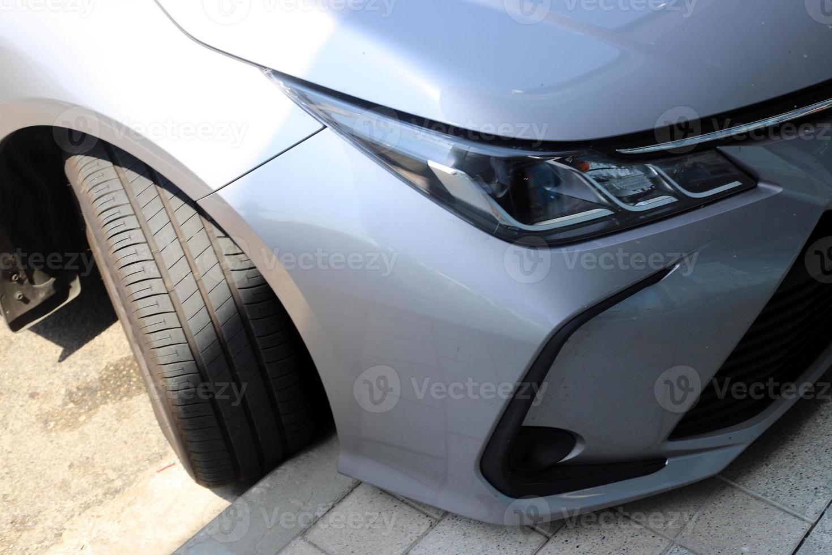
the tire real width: 0.21 metres
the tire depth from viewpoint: 1.68 metres
